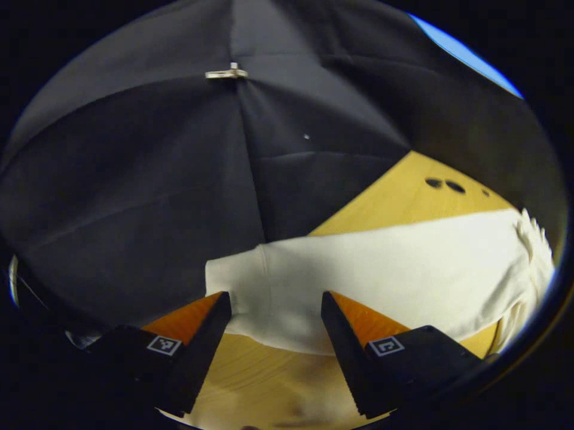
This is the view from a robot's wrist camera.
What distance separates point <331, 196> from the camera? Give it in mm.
Roughly 596 mm
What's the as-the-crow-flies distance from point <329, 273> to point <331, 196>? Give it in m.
Roughly 0.451 m
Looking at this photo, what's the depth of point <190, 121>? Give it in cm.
Roughly 35.8 cm
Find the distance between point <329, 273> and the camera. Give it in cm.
Roughly 17.6 cm
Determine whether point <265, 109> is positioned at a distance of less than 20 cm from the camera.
No
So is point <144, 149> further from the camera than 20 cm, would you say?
Yes
